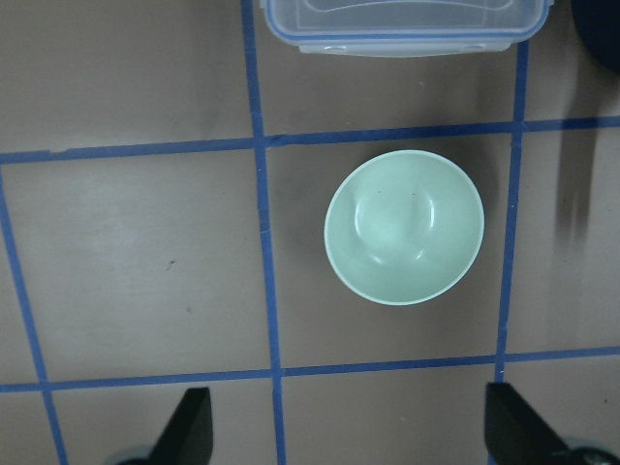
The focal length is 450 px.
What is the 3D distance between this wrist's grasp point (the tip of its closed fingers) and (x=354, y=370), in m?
0.33

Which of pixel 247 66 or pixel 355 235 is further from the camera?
pixel 355 235

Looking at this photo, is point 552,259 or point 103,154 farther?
point 552,259

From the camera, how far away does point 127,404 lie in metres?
0.48

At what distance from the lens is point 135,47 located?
1.273 feet

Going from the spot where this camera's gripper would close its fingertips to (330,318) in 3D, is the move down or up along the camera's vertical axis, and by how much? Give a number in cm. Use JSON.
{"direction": "down", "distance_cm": 3.2}

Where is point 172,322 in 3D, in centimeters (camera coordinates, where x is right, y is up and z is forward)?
(-14.6, -9.5, 45.8)

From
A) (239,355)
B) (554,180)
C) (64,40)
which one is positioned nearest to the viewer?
(64,40)

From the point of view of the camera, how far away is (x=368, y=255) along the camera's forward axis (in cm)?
43.3

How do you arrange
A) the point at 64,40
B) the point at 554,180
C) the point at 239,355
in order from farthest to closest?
the point at 239,355 → the point at 554,180 → the point at 64,40

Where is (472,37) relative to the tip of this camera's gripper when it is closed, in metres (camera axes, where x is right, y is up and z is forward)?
(0.102, 0.198, 0.162)

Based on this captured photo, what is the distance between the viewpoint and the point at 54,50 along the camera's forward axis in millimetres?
387

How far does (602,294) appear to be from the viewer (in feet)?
1.51

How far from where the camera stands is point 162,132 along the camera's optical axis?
1.337ft

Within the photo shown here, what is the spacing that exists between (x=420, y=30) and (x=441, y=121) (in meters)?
0.11

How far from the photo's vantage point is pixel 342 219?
1.360 feet

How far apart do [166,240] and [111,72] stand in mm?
159

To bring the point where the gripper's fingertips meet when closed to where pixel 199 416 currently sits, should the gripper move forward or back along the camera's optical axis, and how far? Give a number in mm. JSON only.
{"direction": "back", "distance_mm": 31}

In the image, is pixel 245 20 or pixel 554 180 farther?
pixel 554 180

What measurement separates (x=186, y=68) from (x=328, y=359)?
31.8 cm

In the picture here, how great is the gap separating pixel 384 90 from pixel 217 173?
171mm

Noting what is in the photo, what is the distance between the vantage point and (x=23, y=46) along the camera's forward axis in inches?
15.15

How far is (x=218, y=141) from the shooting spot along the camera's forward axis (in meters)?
0.41

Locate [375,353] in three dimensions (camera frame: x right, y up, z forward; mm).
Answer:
(63, -131, 474)

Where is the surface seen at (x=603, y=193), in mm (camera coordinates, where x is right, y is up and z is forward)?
(278, 35, 432)

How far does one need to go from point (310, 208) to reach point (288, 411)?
22.8 cm

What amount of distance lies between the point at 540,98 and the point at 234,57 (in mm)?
278
